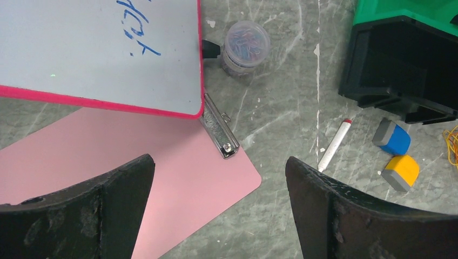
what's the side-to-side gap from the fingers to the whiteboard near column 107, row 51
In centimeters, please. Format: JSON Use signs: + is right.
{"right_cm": -9.1}

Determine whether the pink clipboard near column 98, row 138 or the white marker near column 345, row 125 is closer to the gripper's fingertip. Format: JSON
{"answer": "pink clipboard"}

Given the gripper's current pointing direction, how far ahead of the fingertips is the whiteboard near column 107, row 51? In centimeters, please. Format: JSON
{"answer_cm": 8.4}

